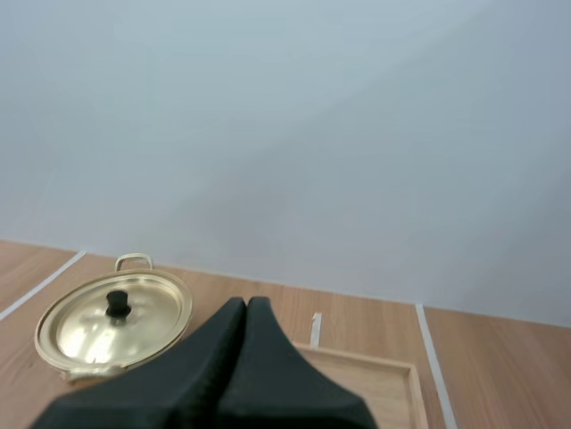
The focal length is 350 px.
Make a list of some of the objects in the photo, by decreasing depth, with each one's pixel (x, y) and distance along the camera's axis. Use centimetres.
1. wooden tray: [391, 391], 41.6 cm
2. gold pot with lid: [115, 323], 39.7 cm

